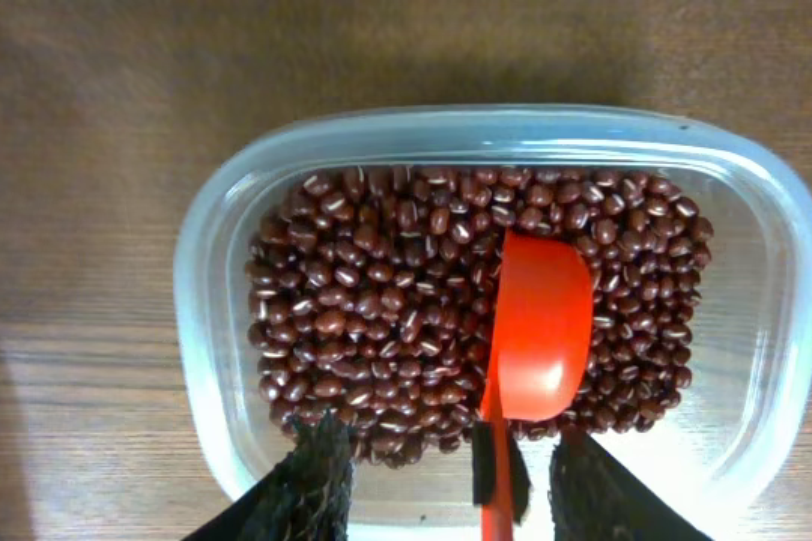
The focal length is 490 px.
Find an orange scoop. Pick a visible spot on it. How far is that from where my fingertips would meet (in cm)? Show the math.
Where the fingertips would meet: at (456, 448), depth ≈ 9.5 cm
Orange scoop: at (543, 313), depth ≈ 13.1 cm
Ahead = object depth − fingertip depth = 13.1 − 9.5 = 3.6 cm
Right of the fingertips ≈ 2.3 cm
Down from the fingertips ≈ -2.3 cm
Total distance = √(ahead² + right² + down²) = √(3.6² + 2.3² + (-2.3)²) = 4.9 cm
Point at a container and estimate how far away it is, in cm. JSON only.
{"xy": [773, 305], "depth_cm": 12.9}
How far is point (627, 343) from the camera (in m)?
0.16
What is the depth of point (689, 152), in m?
0.11
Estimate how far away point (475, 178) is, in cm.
13.4
